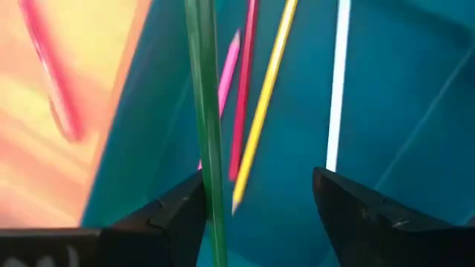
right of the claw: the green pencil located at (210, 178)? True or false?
false
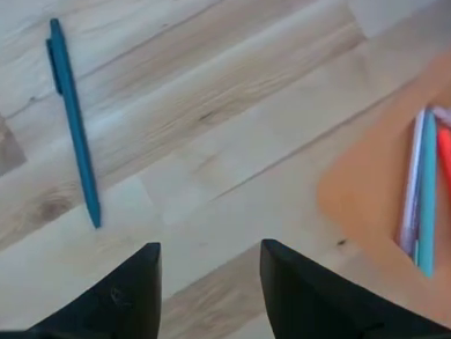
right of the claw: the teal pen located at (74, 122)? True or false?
false
